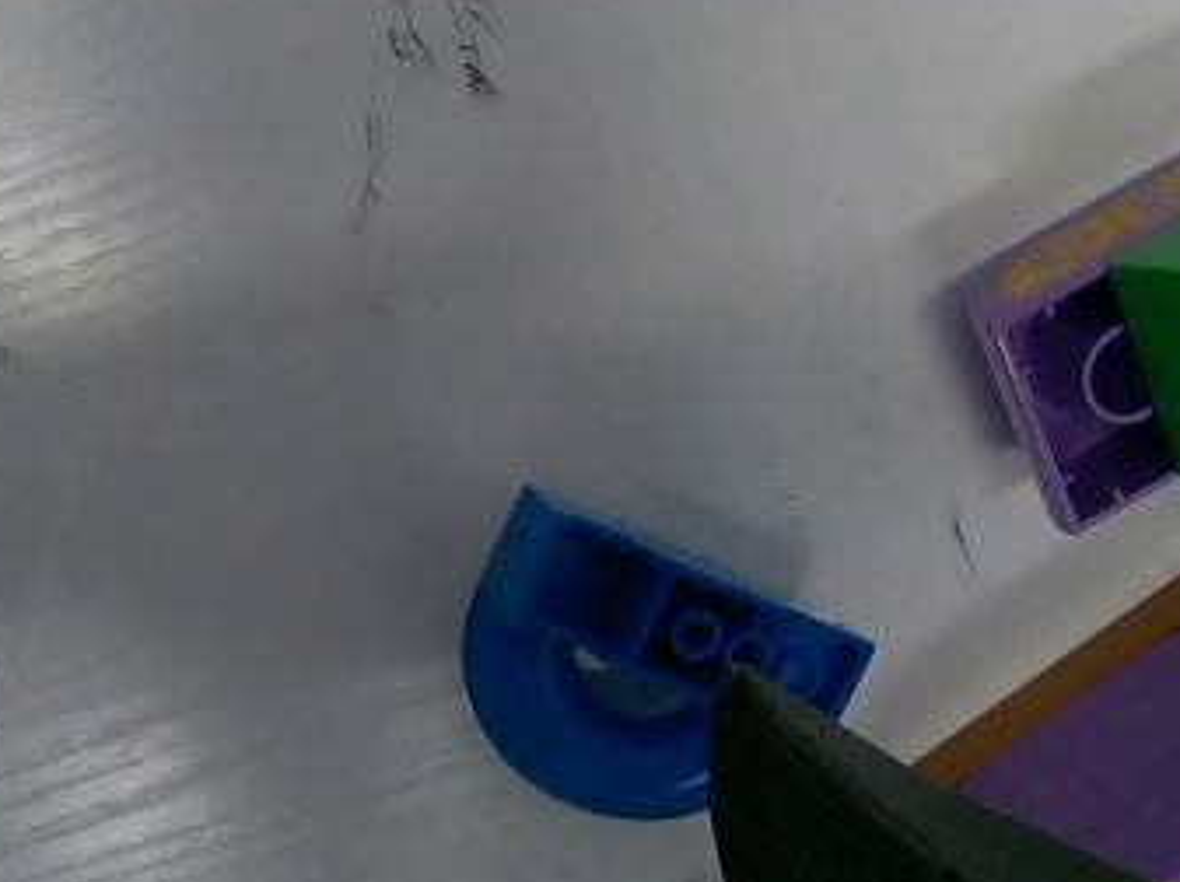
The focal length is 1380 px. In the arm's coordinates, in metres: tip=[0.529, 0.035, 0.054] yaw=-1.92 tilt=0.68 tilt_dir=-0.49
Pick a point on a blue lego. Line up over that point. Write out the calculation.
Blue lego: pixel (600, 638)
Where the gripper would land: (316, 594)
Gap right in the image ~ 0.036 m
Gap up in the image ~ -0.003 m
Image right, in the arm's axes = (cos(yaw), sin(yaw)) = (cos(-1.92), sin(-1.92)) = (-0.342, -0.940)
Image up, in the arm's axes = (-sin(yaw), cos(yaw)) = (0.940, -0.342)
Move = gap right * image right + gap up * image up = 0.036 * (-0.342, -0.940) + (-0.003) * (0.940, -0.342) = (-0.015, -0.033) m
Target = tip + move = (0.529, 0.035) + (-0.015, -0.033) = (0.514, 0.002) m
Distance to move = sqrt((-0.015)**2 + (-0.033)**2) = 0.036 m
Lined up to begin with (within 0.02 m)? 0.036 >= 0.02, so no
